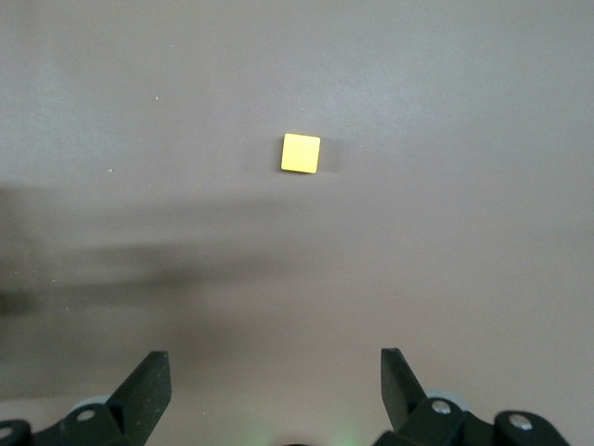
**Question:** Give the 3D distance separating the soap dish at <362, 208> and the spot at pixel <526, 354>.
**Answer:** Can't see any soap dish.

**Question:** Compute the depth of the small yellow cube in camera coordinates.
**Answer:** 20.4 in.

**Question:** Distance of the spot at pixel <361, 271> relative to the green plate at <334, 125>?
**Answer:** No green plate in this image.

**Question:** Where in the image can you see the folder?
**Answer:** Folder not found.

